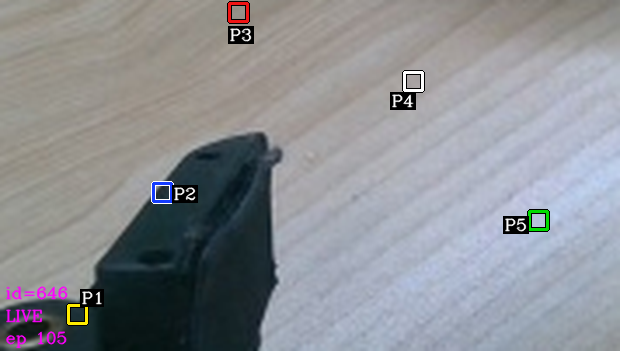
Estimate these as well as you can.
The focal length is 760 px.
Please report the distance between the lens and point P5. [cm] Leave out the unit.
15.0
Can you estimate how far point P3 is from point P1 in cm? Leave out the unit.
13.8
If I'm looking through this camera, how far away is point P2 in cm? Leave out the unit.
8.8
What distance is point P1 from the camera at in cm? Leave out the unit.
7.2
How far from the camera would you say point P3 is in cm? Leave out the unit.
19.8
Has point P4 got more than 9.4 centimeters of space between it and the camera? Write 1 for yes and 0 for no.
1
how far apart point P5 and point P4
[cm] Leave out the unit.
4.6
